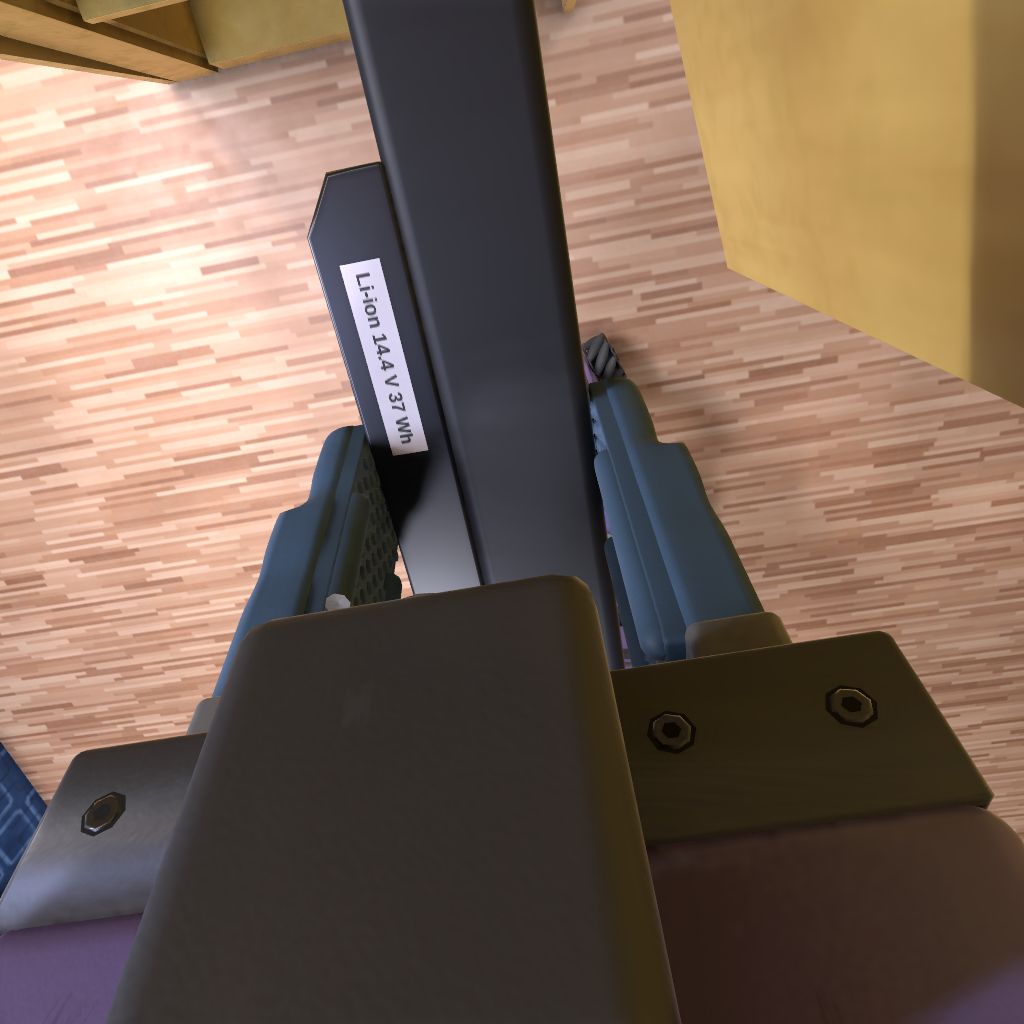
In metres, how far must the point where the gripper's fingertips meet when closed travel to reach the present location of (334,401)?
1.297

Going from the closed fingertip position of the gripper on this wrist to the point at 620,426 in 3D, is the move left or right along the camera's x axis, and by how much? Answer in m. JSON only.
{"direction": "right", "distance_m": 0.027}

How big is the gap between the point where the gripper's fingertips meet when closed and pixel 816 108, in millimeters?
263

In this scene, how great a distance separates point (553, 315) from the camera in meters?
0.131

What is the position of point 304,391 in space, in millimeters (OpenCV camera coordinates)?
(-430, -250, 1375)

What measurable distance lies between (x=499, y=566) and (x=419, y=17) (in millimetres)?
107

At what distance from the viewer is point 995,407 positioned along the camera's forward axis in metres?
1.363

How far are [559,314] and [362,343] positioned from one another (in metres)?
0.040

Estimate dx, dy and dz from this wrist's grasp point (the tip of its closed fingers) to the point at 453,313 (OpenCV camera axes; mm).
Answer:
(-6, -25, -26)

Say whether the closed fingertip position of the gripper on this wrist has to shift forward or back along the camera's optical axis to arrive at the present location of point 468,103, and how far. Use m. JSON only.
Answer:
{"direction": "back", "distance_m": 0.042}

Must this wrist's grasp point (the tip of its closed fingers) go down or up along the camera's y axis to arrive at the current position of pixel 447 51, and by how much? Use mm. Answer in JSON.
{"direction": "up", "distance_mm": 64}

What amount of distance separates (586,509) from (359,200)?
0.078 metres

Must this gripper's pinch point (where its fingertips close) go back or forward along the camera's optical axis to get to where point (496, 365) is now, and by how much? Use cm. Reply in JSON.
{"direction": "back", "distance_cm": 2.2}

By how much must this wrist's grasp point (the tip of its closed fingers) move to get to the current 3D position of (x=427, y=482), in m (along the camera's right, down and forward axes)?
(-0.013, 0.007, -0.009)

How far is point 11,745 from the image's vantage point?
1.857 meters

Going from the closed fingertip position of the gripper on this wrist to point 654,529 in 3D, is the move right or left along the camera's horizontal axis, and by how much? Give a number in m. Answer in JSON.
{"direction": "right", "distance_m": 0.028}

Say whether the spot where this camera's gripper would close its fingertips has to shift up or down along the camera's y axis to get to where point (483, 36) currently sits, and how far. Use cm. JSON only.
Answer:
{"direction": "up", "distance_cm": 6.6}

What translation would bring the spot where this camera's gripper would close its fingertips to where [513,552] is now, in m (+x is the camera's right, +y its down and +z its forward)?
(0.006, 0.023, -0.002)

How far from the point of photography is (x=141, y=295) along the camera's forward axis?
1.293 metres

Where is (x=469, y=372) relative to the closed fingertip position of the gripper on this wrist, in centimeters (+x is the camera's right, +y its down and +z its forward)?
(-0.3, -1.5, -2.1)
